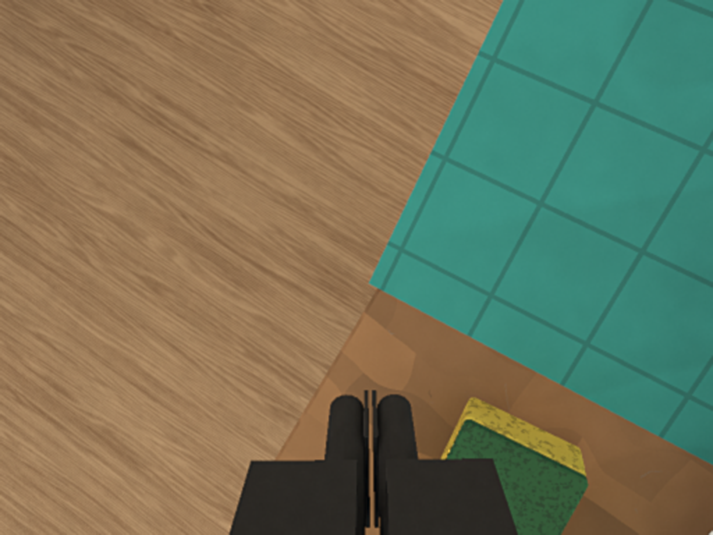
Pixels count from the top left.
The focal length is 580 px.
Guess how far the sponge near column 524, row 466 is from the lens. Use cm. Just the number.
25.0

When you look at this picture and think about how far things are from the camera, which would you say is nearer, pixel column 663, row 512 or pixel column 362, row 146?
pixel column 663, row 512

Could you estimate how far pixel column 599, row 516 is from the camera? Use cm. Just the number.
27.8

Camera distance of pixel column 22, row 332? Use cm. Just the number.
141.2

